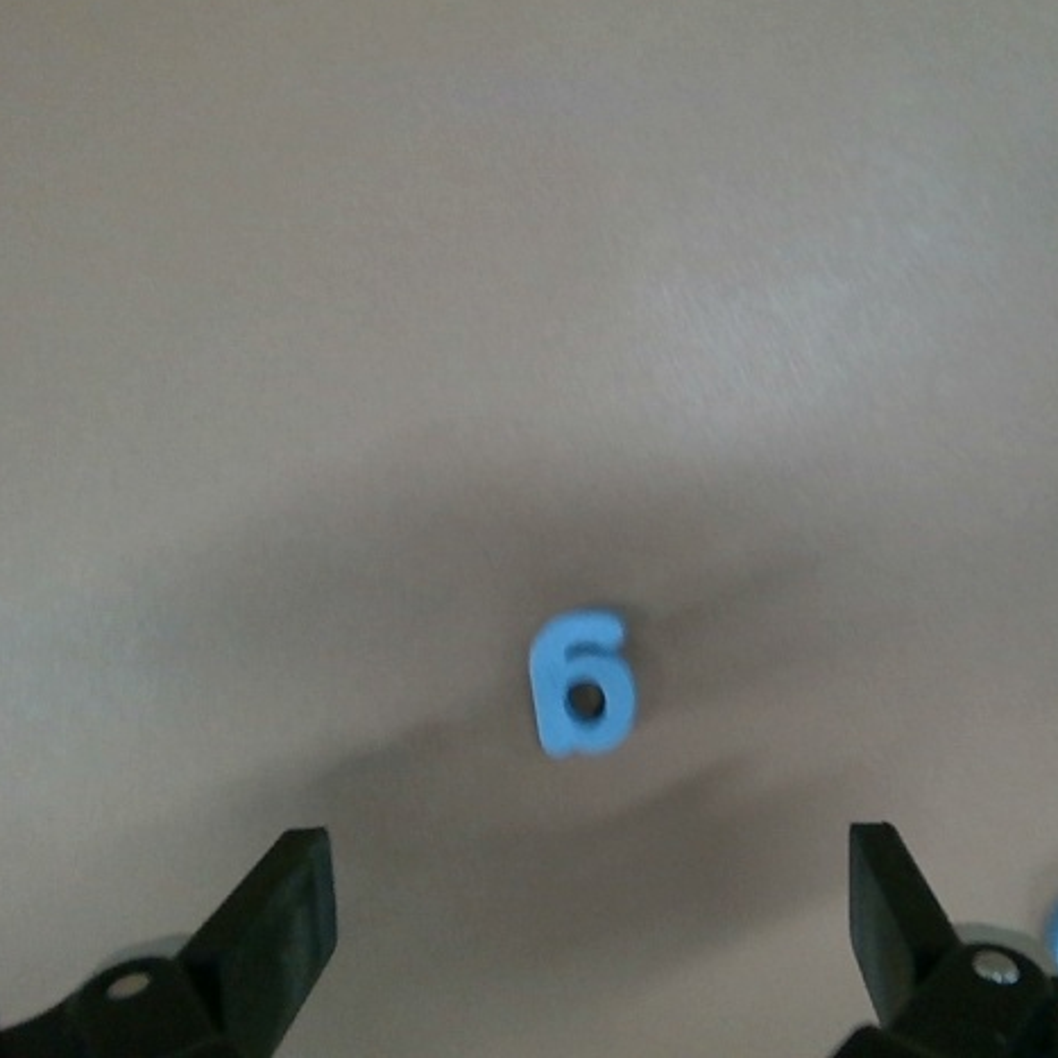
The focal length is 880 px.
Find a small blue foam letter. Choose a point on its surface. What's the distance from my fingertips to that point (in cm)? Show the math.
Where the fingertips would meet: pixel (593, 837), depth ≈ 16.4 cm
Small blue foam letter: pixel (578, 649), depth ≈ 20.2 cm
Forward = object depth - fingertip depth = 20.2 - 16.4 = 3.8 cm
Right of the fingertips ≈ -0.6 cm
Down from the fingertips ≈ -3.0 cm
Distance = √(forward² + right² + down²) = √(3.8² + (-0.6)² + (-3.0)²) = 4.9 cm
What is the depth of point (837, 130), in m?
0.192
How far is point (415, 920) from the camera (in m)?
0.212
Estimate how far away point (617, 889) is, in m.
0.212
